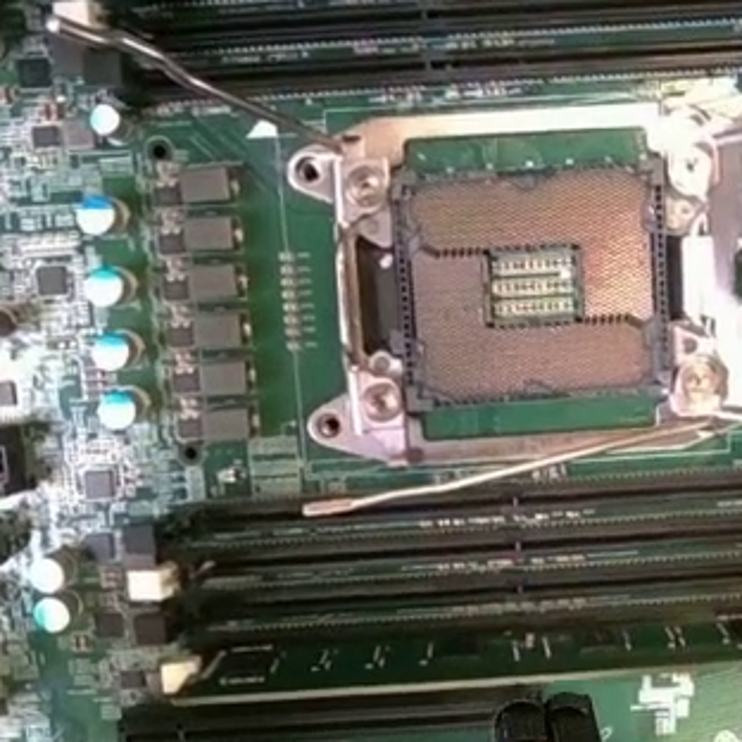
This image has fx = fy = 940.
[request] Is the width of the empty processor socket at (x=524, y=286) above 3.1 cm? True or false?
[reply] True
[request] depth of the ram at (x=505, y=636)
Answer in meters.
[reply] 0.211 m
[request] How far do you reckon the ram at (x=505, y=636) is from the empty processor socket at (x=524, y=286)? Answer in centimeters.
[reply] 7.8 cm
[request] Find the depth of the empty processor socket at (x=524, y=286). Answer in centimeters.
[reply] 20.6 cm
